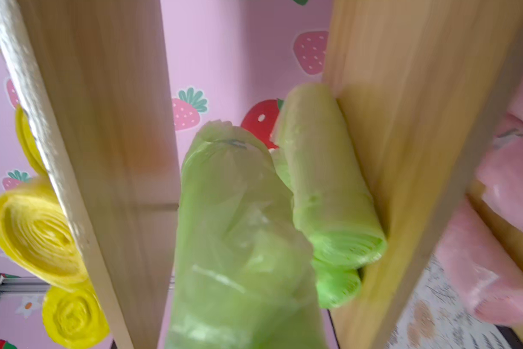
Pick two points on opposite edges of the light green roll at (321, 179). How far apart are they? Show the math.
Actual size ≈ 14.4 cm
Edge pixels: (291, 91), (353, 268)
Apparent size = √((353 - 291)² + (268 - 91)²) = 188 px
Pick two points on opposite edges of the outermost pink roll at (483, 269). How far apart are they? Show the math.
Actual size ≈ 5.2 cm
Edge pixels: (455, 291), (506, 253)
Apparent size = √((506 - 455)² + (291 - 253)²) = 64 px
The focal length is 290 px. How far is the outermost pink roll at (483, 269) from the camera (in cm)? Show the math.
Distance from the camera = focal length · actual size / apparent size = 290 · 5.2 / 64 = 23.6 cm
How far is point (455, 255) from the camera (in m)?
0.263
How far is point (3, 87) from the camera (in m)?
0.465
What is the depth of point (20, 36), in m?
0.092
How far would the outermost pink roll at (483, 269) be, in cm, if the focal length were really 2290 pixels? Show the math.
Distance from the camera = focal length · actual size / apparent size = 2290 · 5.2 / 64 = 186.1 cm
